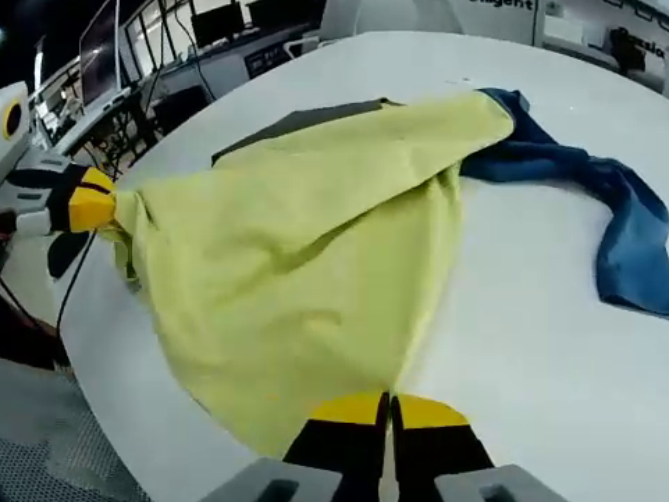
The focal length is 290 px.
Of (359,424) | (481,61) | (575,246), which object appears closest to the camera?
(359,424)

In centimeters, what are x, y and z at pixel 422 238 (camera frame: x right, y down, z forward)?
(5.1, -0.8, 16.7)

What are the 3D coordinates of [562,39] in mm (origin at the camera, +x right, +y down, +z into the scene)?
(1306, -1348, 1020)

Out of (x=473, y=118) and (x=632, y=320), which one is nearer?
(x=632, y=320)

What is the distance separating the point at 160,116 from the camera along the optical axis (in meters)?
2.067

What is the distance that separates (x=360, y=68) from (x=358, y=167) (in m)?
0.405

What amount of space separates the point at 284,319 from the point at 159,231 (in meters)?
0.112

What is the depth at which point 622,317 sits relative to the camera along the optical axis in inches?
4.30

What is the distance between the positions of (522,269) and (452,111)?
16.4 centimetres

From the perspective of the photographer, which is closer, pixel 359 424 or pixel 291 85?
pixel 359 424

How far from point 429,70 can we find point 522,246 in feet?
1.347

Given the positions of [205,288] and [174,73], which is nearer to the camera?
[205,288]

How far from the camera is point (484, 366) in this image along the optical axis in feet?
0.402

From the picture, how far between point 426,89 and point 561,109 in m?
0.201

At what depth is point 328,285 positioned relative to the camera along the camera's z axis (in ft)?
0.530

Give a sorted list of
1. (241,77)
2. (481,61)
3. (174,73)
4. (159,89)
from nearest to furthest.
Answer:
(481,61)
(241,77)
(174,73)
(159,89)

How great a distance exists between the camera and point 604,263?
0.130 m

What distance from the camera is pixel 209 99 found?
6.646ft

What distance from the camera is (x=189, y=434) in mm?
129

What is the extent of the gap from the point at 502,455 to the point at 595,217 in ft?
0.628

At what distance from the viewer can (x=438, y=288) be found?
15.3 cm

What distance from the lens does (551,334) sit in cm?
12.1

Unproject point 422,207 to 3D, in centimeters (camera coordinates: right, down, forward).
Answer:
(5.6, -2.8, 18.3)
